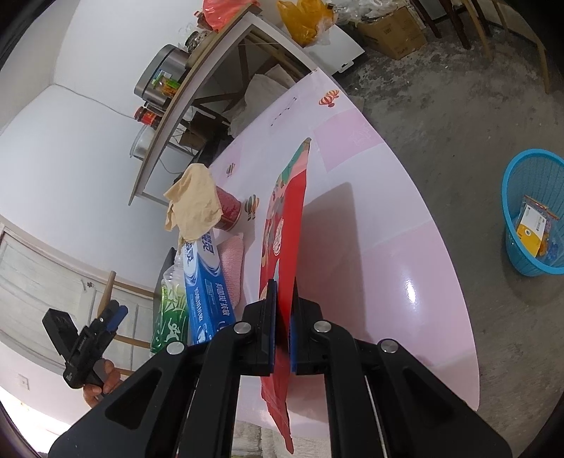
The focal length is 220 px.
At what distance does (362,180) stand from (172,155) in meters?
1.70

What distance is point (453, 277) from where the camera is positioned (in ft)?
0.33

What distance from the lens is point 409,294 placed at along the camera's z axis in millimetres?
118

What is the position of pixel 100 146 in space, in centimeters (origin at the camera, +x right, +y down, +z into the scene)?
(-171.8, -83.8, 144.3)

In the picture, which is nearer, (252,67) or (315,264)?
(315,264)

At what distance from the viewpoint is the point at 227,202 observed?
341mm

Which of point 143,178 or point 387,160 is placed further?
point 143,178

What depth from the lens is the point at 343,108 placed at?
0.25m

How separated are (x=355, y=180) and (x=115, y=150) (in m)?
2.26

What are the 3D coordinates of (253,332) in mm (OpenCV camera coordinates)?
(-10, 37, 75)

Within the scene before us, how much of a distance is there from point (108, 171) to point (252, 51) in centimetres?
156.8

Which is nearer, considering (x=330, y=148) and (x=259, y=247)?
(x=330, y=148)

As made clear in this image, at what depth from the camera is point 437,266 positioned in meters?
0.11

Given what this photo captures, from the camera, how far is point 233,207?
344 mm

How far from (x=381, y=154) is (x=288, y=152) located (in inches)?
6.28

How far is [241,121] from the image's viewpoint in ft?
3.61

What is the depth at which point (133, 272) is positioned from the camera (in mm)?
1364

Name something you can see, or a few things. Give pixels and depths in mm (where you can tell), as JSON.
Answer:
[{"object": "red can", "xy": [227, 208]}, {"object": "blue trash basket", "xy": [532, 215]}, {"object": "red snack bag", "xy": [286, 226], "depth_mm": 118}]
